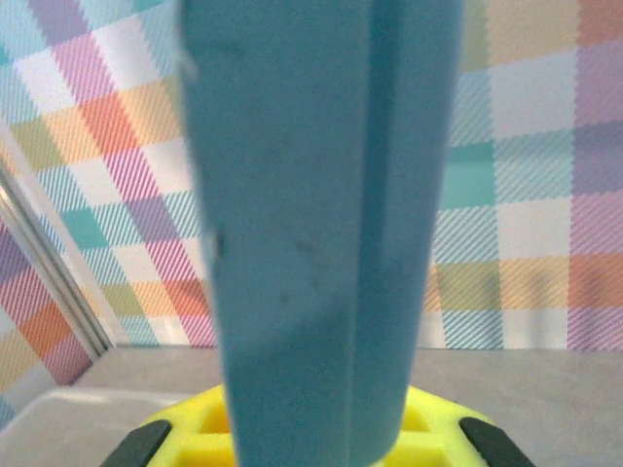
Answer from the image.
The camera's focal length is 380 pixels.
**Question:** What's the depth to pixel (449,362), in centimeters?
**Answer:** 61.6

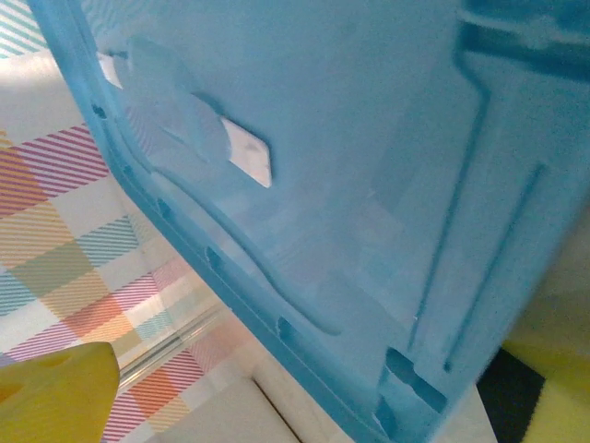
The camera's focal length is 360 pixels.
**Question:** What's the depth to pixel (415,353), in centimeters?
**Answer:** 11.5

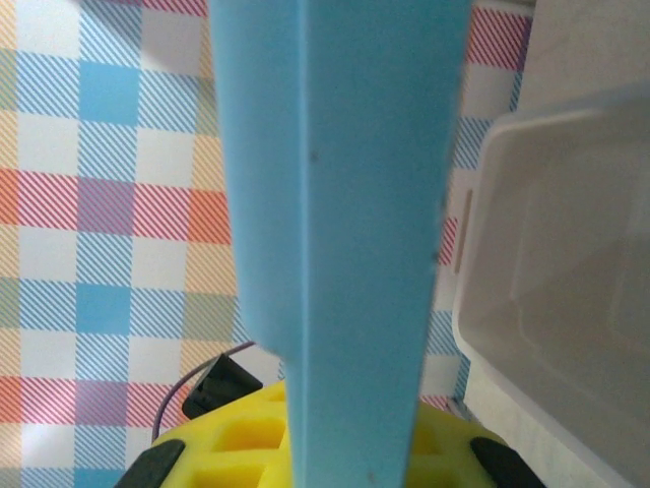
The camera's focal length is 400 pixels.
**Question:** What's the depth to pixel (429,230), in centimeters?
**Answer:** 4.4

